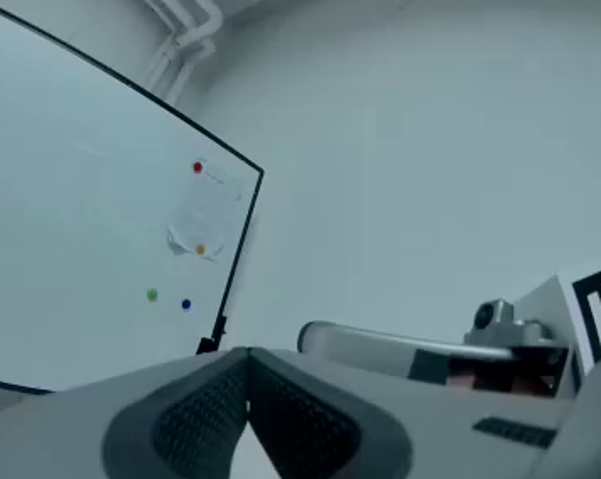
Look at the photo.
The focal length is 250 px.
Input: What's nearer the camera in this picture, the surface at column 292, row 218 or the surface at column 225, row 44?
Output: the surface at column 292, row 218
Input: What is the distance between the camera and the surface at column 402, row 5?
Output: approximately 1221 mm
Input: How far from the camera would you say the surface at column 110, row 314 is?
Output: approximately 551 mm
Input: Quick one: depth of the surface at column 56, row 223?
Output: approximately 430 mm
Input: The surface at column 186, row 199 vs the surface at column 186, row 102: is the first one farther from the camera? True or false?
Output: false
